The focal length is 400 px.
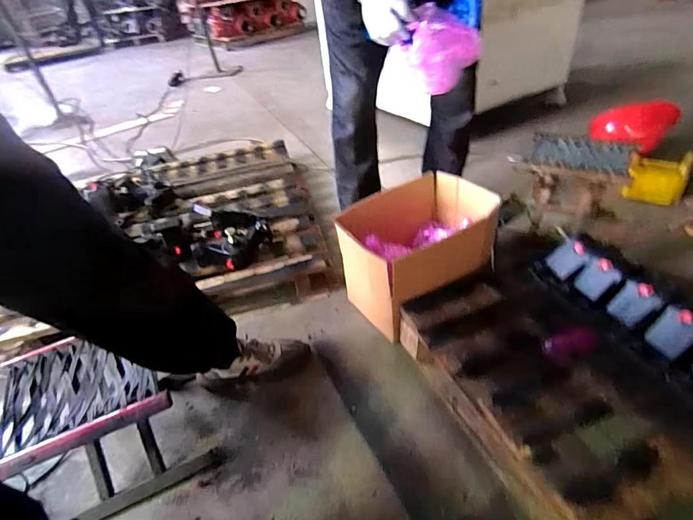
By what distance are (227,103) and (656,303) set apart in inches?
99.90

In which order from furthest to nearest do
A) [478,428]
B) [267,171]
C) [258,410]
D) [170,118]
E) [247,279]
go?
[170,118]
[267,171]
[247,279]
[258,410]
[478,428]

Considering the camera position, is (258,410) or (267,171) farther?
(267,171)

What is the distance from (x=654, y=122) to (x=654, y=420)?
1107 mm

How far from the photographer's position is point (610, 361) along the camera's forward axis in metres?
0.727

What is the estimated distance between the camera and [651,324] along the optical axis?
71.1 cm

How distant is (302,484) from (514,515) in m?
0.356

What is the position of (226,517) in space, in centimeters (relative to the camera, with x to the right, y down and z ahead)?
(-20.8, 44.4, 67.1)

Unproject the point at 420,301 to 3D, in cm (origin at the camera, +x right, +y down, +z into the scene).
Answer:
(15.6, 8.8, 84.7)

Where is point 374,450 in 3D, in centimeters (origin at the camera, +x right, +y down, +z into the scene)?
(5.0, 35.5, 73.4)

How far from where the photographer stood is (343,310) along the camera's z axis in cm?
102.3

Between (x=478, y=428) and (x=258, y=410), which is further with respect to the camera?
(x=258, y=410)

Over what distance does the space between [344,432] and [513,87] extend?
1.625m

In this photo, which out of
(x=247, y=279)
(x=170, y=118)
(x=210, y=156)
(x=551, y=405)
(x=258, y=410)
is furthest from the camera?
(x=170, y=118)

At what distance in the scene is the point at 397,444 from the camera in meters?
0.739

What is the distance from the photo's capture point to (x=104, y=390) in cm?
66.6

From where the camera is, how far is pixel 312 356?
0.914m

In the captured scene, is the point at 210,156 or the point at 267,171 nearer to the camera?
the point at 267,171

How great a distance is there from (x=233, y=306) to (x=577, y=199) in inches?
41.39

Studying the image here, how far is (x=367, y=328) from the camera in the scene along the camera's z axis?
0.958m

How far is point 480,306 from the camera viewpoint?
33.10 inches

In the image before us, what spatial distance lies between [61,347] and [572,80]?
105.24 inches

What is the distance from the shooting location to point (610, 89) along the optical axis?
213.5cm
